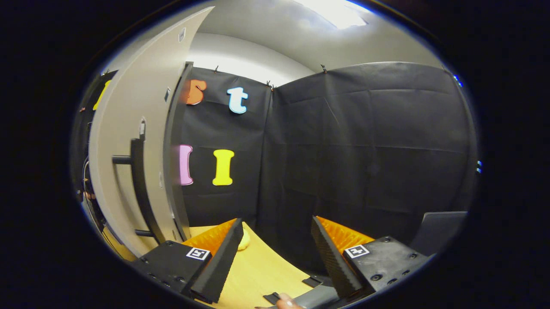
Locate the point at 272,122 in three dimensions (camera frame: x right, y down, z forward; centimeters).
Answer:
(-2.7, -33.2, 108.7)

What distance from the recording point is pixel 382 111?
54.1 centimetres

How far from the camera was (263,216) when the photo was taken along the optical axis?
3.549 ft

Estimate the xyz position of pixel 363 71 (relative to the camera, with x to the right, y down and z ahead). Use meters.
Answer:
(0.568, -0.638, 0.584)

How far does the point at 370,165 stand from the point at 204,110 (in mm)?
1099

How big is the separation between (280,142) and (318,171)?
1.273 ft

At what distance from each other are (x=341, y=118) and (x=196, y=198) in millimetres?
1131

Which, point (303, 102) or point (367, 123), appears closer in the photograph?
point (367, 123)

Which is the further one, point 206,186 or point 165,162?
point 206,186

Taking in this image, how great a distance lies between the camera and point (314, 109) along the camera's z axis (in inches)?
33.01

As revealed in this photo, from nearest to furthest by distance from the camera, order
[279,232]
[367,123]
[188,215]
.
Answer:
1. [367,123]
2. [188,215]
3. [279,232]

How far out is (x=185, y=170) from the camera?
2.536 ft

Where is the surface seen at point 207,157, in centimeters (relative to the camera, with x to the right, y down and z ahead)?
(-47.6, -0.1, 87.1)

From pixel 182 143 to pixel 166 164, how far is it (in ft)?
1.92

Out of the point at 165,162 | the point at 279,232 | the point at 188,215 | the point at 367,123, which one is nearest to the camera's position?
the point at 165,162

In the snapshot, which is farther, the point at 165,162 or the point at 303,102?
the point at 303,102

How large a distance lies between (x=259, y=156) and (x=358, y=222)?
0.91 meters

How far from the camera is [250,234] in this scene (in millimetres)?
679

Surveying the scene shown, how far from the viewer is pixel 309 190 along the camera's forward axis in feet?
2.72

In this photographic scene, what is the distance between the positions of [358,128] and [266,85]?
3.054 feet

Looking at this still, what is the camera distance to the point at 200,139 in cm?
83.0

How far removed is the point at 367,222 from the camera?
54.9 centimetres

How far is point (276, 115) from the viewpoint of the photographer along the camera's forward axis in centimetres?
106.5
